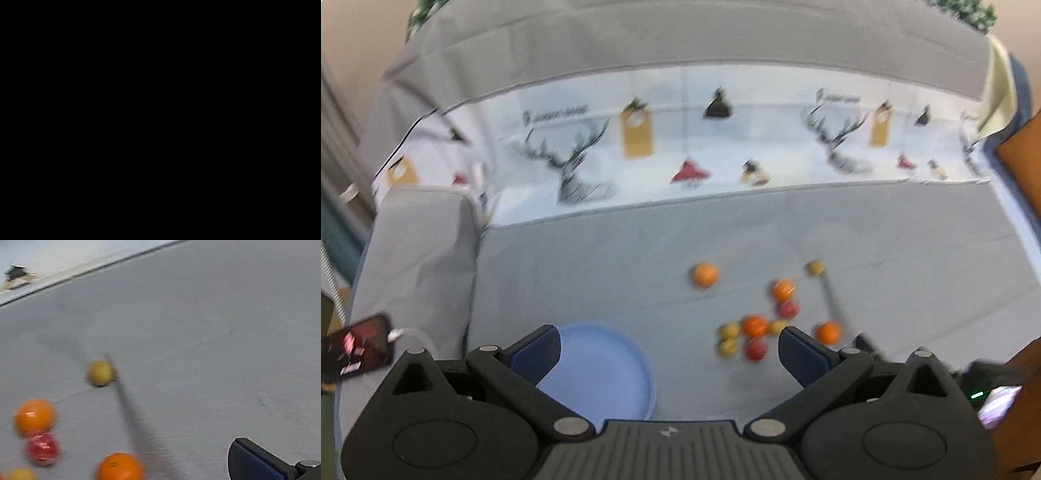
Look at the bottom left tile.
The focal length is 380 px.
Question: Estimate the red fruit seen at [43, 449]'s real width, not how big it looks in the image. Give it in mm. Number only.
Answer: 30

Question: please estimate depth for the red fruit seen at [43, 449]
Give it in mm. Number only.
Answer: 330

